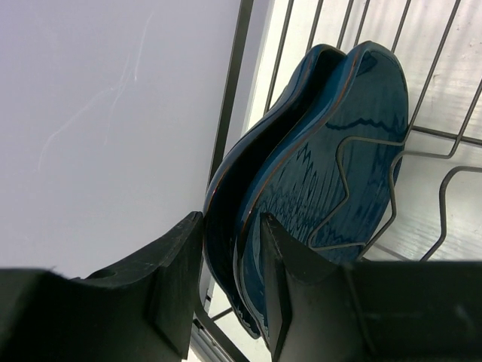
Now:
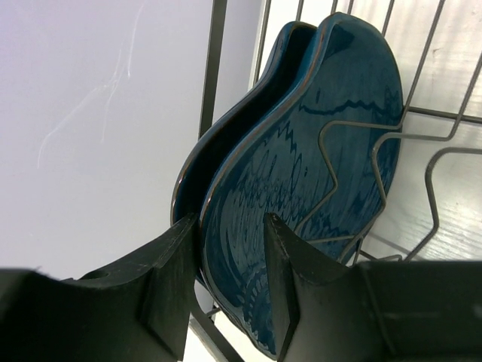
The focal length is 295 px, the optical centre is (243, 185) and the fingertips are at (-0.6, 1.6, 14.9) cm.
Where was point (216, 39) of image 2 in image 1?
[238, 53]
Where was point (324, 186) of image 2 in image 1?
[336, 197]
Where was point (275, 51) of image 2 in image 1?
[301, 70]
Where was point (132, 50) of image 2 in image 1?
[140, 55]
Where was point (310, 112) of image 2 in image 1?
[329, 127]
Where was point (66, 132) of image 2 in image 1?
[69, 134]
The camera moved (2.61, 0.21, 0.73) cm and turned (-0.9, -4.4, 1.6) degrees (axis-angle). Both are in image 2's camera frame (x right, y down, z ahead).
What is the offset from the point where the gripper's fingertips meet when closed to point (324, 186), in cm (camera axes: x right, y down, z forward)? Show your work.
Match in image 1: (336, 197)
Lens distortion: small
With the camera's turn undone = (336, 197) rotated by (0.9, 4.4, -1.6) degrees = (362, 190)
Shift in x = 362 - 324 = 38 px
Pixels from centre = 362 - 243 = 119 px
Depth = (focal length * move right - pixels from centre * move ahead) / shift = (295 * 2.61 - 119 * 0.73) / 38 = (769.95 - 86.87) / 38 = 683.08 / 38 = 18.0 cm
Right of the camera = (x - centre x) * depth / focal length = (324 - 243) * 18.0 / 295 = 4.9 cm
Down from the camera = (y - centre y) * depth / focal length = (186 - 185) * 18.0 / 295 = 0.1 cm
Offset = (right, down, depth) - fingertips = (4.9, 0.1, 18.0) - (-0.6, 1.6, 14.9) = (5.5, -1.5, 3.1) cm
Between the fingers? no
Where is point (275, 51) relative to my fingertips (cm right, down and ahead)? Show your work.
Match in image 1: (301, 70)
Lens distortion: small
With the camera's turn undone = (301, 70) rotated by (0.9, 4.4, -1.6) degrees = (322, 61)
Shift in x = 322 - 275 = 47 px
Pixels from centre = 322 - 243 = 79 px
Depth = (focal length * move right - pixels from centre * move ahead) / shift = (295 * 2.61 - 79 * 0.73) / 47 = (769.95 - 57.67) / 47 = 712.28 / 47 = 15.2 cm
Right of the camera = (x - centre x) * depth / focal length = (275 - 243) * 15.2 / 295 = 1.6 cm
Down from the camera = (y - centre y) * depth / focal length = (51 - 185) * 15.2 / 295 = -6.9 cm
Offset = (right, down, depth) - fingertips = (1.6, -6.9, 15.2) - (-0.6, 1.6, 14.9) = (2.2, -8.5, 0.3) cm
Between the fingers? no
